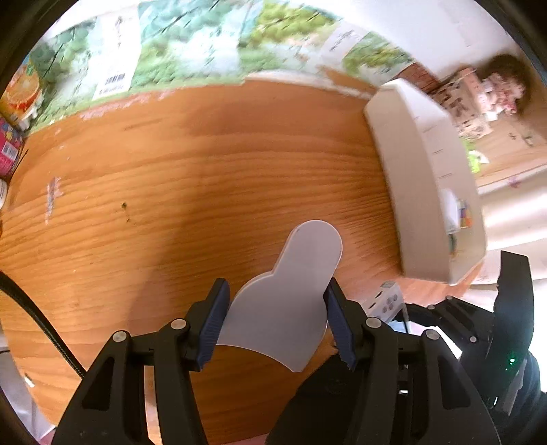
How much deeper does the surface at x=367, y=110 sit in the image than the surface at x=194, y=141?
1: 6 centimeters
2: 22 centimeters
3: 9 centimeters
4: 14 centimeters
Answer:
3: 9 centimeters
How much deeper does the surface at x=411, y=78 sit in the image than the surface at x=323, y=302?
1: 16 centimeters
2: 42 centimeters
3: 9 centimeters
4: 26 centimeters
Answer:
4: 26 centimeters
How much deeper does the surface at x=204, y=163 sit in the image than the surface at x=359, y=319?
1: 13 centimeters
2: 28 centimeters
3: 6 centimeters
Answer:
1: 13 centimeters
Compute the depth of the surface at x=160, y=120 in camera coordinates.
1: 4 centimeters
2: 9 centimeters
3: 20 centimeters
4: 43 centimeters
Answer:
3: 20 centimeters
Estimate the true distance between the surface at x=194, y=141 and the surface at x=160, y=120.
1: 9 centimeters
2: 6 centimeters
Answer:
2: 6 centimeters
